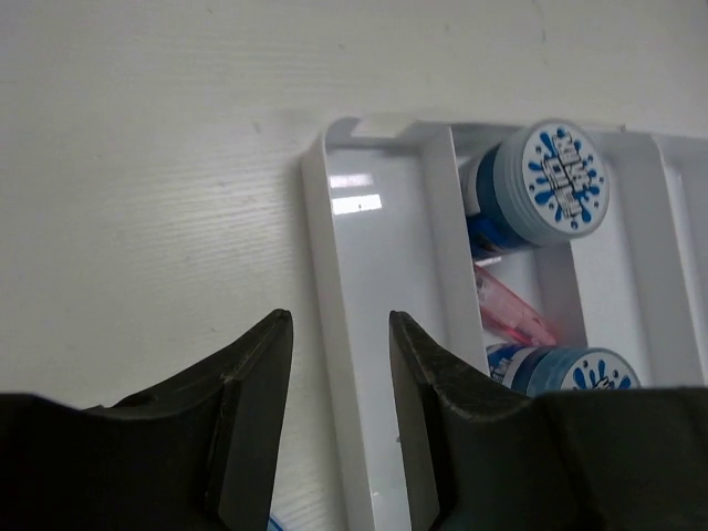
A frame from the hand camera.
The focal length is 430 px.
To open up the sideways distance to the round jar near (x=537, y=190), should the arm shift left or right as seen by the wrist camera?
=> left
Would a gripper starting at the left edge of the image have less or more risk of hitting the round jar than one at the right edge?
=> less
